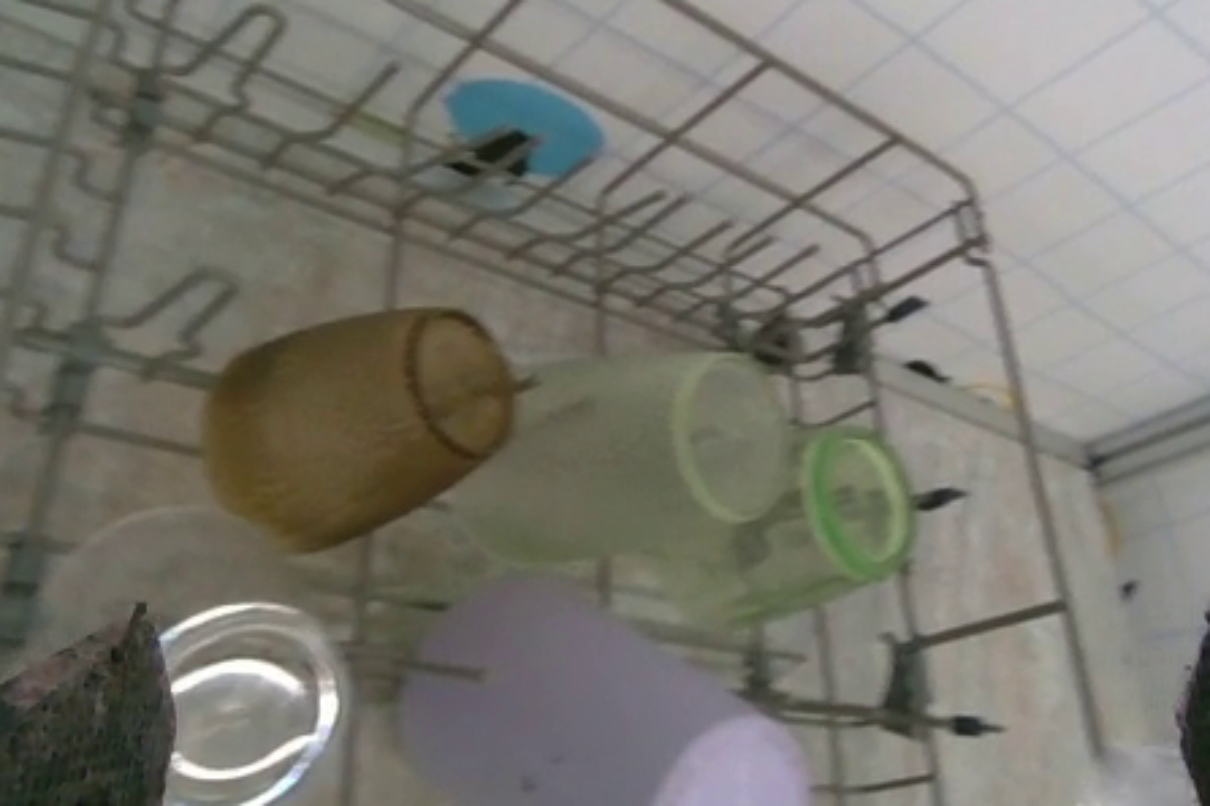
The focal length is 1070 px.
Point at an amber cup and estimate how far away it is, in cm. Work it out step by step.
Pixel: (345, 424)
Edges: (210, 478), (507, 366)
Size in pixels = √((507 − 210)² + (478 − 366)²) = 317 px
Physical size ≈ 9.9 cm
Depth = focal length × physical size ÷ size in pixels = 1070 × 9.9 ÷ 317 = 33.4 cm
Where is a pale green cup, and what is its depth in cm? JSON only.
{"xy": [617, 457], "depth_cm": 35.2}
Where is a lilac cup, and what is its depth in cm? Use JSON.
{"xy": [603, 750], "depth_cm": 28.8}
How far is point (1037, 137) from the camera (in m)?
0.58
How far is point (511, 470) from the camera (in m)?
0.38
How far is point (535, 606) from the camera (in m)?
0.35
